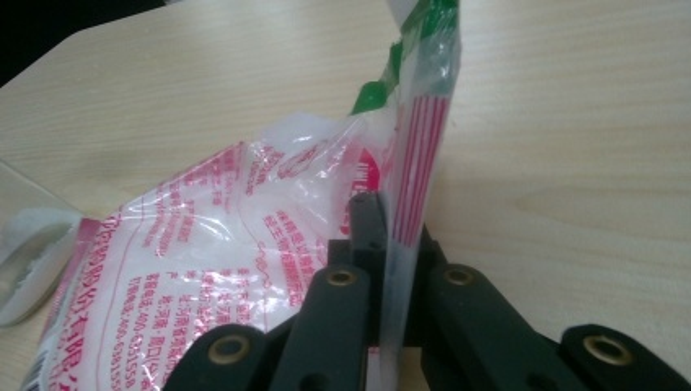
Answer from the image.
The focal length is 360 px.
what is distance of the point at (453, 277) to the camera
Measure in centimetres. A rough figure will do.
About 7 cm

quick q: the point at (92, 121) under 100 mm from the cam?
No

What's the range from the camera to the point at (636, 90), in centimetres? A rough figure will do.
About 16 cm

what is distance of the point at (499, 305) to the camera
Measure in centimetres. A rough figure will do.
About 6 cm

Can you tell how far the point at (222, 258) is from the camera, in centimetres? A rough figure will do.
About 12 cm

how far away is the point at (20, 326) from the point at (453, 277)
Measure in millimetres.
About 217 mm

